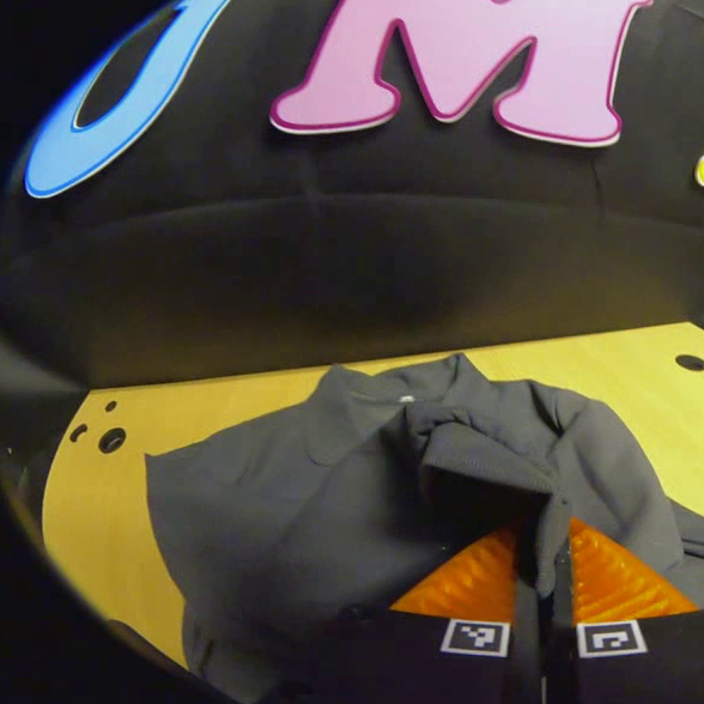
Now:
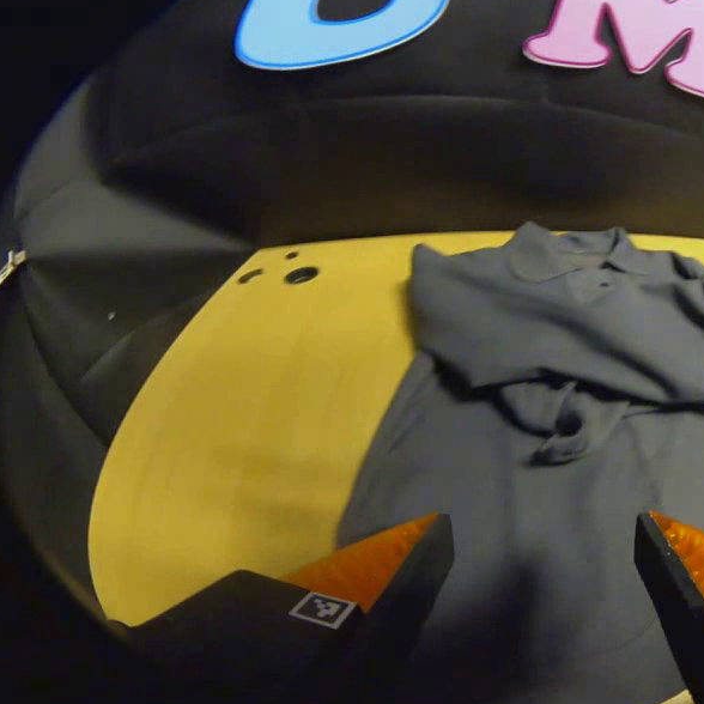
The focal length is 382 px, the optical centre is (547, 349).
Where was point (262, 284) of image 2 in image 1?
[84, 447]
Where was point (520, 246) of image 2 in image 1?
[320, 404]
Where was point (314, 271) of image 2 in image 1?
[122, 434]
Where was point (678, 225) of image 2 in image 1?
[554, 324]
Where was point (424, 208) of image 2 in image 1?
[227, 348]
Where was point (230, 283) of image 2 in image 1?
[66, 438]
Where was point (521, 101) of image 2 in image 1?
[280, 198]
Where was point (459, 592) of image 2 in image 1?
out of view
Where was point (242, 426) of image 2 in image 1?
out of view
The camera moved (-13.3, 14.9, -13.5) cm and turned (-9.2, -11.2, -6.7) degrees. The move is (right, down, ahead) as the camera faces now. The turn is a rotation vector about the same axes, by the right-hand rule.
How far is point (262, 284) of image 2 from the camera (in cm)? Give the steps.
Match in image 1: (84, 447)
Lens distortion: too large to triangulate
Depth ≈ 41.1 cm
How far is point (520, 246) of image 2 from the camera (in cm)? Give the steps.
Match in image 1: (320, 404)
Lens distortion: too large to triangulate
Depth ≈ 56.0 cm
